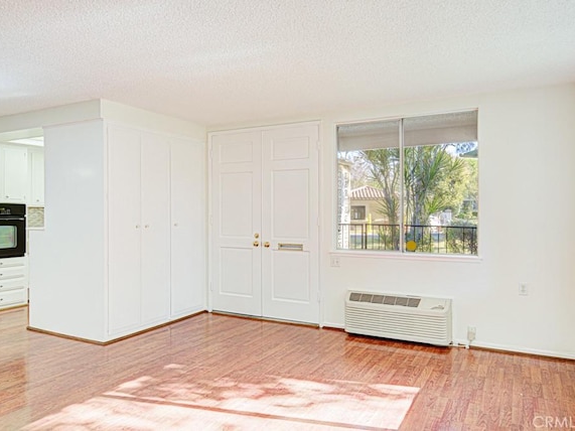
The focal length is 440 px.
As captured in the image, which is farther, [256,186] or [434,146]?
[256,186]

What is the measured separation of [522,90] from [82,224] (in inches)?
173

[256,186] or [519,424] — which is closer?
[519,424]

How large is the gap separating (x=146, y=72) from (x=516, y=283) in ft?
12.0

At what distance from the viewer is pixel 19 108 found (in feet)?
15.3

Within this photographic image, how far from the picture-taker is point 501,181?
160 inches

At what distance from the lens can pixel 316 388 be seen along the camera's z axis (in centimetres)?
327

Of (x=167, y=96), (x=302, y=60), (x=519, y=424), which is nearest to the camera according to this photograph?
(x=519, y=424)

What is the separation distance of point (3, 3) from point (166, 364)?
283 centimetres

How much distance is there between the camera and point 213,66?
131 inches

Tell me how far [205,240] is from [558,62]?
13.8 ft

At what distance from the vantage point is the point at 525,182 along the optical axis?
3975 mm

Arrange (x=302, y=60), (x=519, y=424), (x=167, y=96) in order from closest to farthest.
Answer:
(x=519, y=424) < (x=302, y=60) < (x=167, y=96)

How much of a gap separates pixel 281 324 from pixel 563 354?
2764 mm

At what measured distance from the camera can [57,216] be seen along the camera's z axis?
4.67 metres

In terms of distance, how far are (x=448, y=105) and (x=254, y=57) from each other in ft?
7.02

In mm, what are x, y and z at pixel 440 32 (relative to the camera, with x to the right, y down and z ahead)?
(941, -1123, 2732)

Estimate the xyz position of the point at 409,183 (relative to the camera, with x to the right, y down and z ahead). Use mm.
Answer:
(1250, -325, 4558)

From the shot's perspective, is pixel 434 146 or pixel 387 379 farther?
pixel 434 146

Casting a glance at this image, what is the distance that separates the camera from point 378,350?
416 cm

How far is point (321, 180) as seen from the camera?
4.97m

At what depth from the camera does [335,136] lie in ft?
16.2

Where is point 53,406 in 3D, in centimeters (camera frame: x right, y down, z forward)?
(-156, 127, 295)
